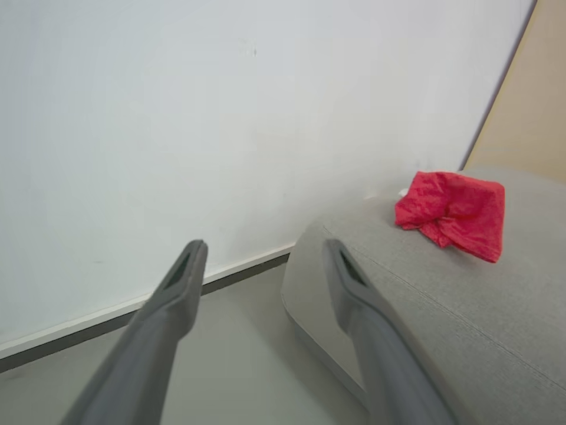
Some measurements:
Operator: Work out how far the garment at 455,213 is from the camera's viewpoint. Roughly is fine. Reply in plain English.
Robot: The garment at 455,213 is at a depth of 20 inches.
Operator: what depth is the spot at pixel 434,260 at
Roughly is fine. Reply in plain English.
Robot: Measured from the camera, the spot at pixel 434,260 is 19 inches away.
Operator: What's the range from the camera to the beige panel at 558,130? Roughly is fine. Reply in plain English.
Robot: Along the camera's viewing axis, the beige panel at 558,130 is 42 inches out.
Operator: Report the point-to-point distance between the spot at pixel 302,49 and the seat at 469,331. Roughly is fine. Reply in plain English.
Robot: From the spot at pixel 302,49 to the seat at 469,331 it is 24 inches.
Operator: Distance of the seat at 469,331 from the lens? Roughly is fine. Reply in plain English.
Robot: The distance from the camera to the seat at 469,331 is 16 inches.
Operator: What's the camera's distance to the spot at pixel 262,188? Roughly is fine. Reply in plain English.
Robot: Relative to the camera, the spot at pixel 262,188 sits at a depth of 30 inches.
